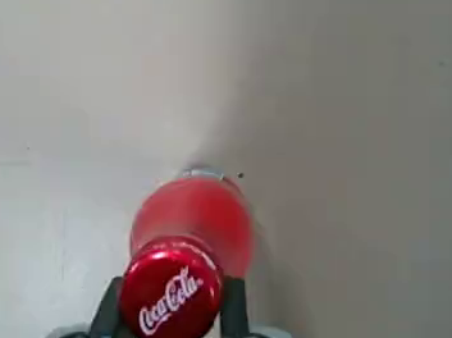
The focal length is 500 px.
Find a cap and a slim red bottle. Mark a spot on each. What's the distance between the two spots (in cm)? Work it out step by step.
Cap: at (173, 281), depth ≈ 12.8 cm
Slim red bottle: at (191, 240), depth ≈ 13.5 cm
Offset in the image plane ≈ 1.0 cm
Depth offset = 13.5 - 12.8 = 0.7 cm
Straight-line distance = sqrt(offset in the image plane^2 + depth offset^2) = sqrt(1.0^2 + 0.7^2) = 1.2 cm
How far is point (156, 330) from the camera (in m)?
0.13
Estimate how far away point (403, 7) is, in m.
0.30
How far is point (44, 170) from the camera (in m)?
0.32
